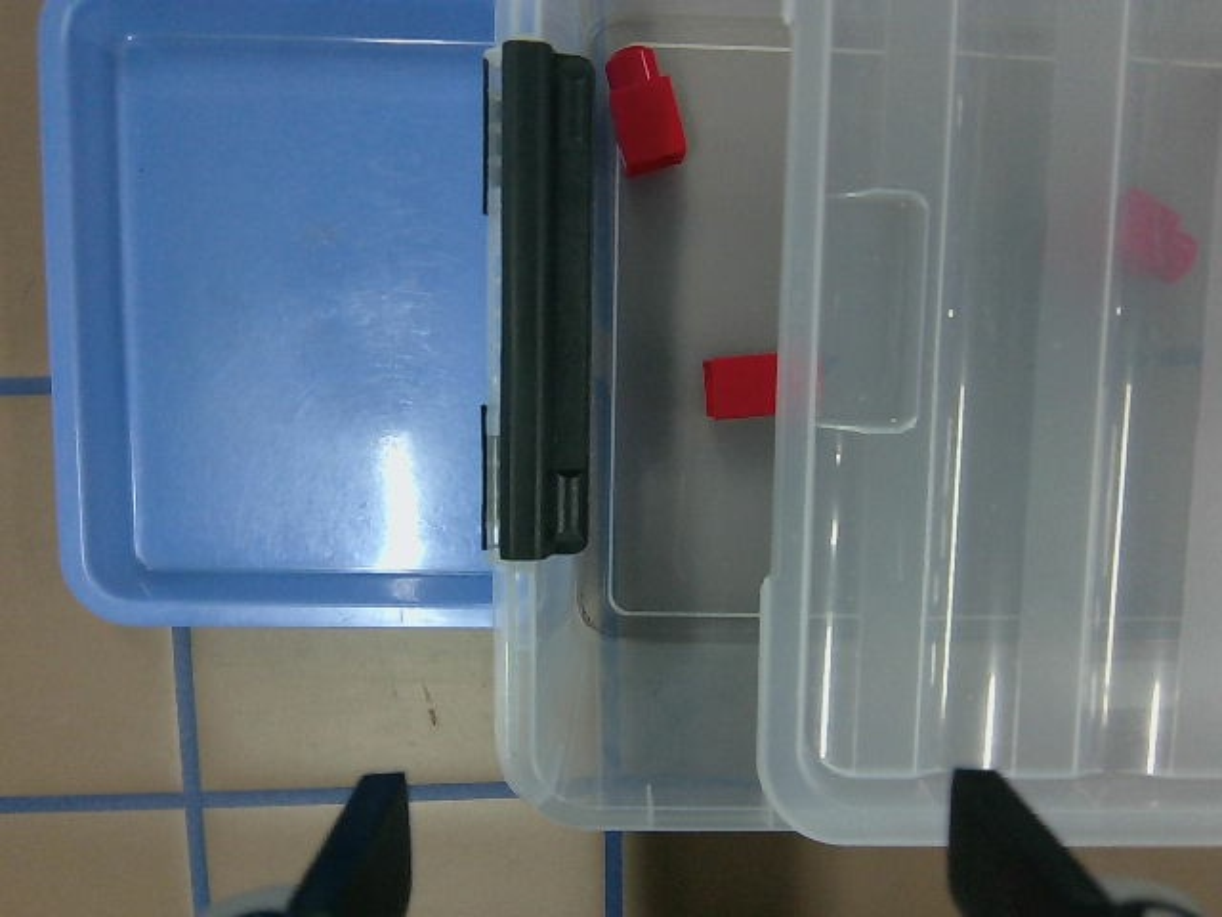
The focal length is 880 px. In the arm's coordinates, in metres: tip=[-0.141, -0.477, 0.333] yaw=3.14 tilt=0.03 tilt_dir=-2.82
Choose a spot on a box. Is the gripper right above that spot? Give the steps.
Box: pixel (552, 753)
Spot straight below the gripper: (624, 508)
Offset right in the image ~ -0.033 m
Offset up in the image ~ -0.070 m
Image right, in the arm's axes = (cos(yaw), sin(yaw)) = (cos(3.14), sin(3.14)) = (-1.000, 0.002)
Image up, in the arm's axes = (-sin(yaw), cos(yaw)) = (-0.002, -1.000)
Move = offset right * image right + offset up * image up = -0.033 * (-1.000, 0.002) + (-0.070) * (-0.002, -1.000) = (0.033, 0.070) m
Goal = tip + move = (-0.141, -0.477) + (0.033, 0.070) = (-0.108, -0.407) m
Length of the move = sqrt(0.033**2 + 0.070**2) = 0.077 m
Lined up (within 0.02 m)? 0.077 >= 0.02, so no
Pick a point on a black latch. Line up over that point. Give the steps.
Black latch: pixel (537, 308)
Spot straight below the gripper: (624, 508)
Offset right in the image ~ -0.035 m
Offset up in the image ~ 0.097 m
Image right, in the arm's axes = (cos(yaw), sin(yaw)) = (cos(3.14), sin(3.14)) = (-1.000, 0.002)
Image up, in the arm's axes = (-sin(yaw), cos(yaw)) = (-0.002, -1.000)
Move = offset right * image right + offset up * image up = -0.035 * (-1.000, 0.002) + 0.097 * (-0.002, -1.000) = (0.035, -0.097) m
Goal = tip + move = (-0.141, -0.477) + (0.035, -0.097) = (-0.106, -0.574) m
Length of the move = sqrt(0.035**2 + (-0.097)**2) = 0.103 m
Already lined up (within 0.02 m)? 0.103 >= 0.02, so no
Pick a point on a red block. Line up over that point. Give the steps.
Red block: pixel (650, 109)
Spot straight below the gripper: (624, 508)
Offset right in the image ~ 0.014 m
Offset up in the image ~ 0.203 m
Image right, in the arm's axes = (cos(yaw), sin(yaw)) = (cos(3.14), sin(3.14)) = (-1.000, 0.002)
Image up, in the arm's axes = (-sin(yaw), cos(yaw)) = (-0.002, -1.000)
Move = offset right * image right + offset up * image up = 0.014 * (-1.000, 0.002) + 0.203 * (-0.002, -1.000) = (-0.014, -0.203) m
Goal = tip + move = (-0.141, -0.477) + (-0.014, -0.203) = (-0.155, -0.680) m
Length of the move = sqrt((-0.014)**2 + (-0.203)**2) = 0.203 m
Already lined up (within 0.02 m)? 0.203 >= 0.02, so no
